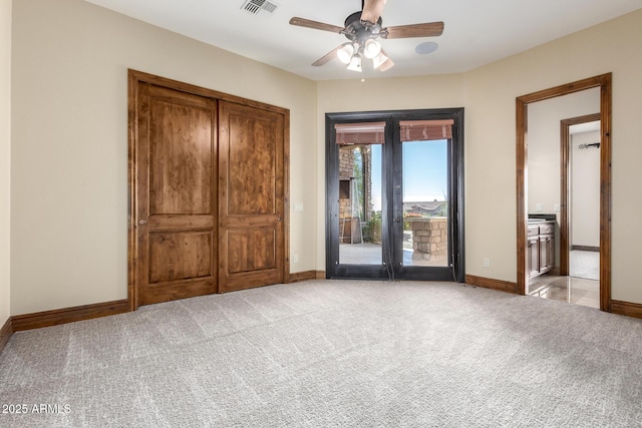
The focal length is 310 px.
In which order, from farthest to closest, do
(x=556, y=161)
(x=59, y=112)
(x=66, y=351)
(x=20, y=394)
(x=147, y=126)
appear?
(x=556, y=161)
(x=147, y=126)
(x=59, y=112)
(x=66, y=351)
(x=20, y=394)

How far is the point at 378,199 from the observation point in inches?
184

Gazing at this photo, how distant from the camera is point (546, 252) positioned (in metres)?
5.02

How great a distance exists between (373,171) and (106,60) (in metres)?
3.49

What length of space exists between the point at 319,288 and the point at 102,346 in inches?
96.8

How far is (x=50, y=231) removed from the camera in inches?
109

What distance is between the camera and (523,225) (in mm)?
3910

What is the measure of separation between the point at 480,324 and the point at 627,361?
95cm

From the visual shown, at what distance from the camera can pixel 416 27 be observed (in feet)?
8.73

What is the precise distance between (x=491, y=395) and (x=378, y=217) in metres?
3.15

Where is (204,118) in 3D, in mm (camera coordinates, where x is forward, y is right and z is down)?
(3779, -1446, -1179)

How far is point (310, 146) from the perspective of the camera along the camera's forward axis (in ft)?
15.6

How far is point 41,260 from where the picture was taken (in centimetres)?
274

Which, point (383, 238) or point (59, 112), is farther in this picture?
point (383, 238)

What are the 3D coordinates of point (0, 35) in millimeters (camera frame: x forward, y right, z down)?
(2340, -2455, -1368)

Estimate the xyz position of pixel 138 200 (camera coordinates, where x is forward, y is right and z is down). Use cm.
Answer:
(326, -195, -14)

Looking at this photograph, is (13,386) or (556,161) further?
(556,161)

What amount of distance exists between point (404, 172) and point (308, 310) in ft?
8.35

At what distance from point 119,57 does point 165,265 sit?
2.24 meters

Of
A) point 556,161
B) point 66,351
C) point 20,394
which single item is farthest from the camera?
point 556,161

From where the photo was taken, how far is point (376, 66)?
323 centimetres

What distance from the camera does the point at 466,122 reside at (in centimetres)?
444
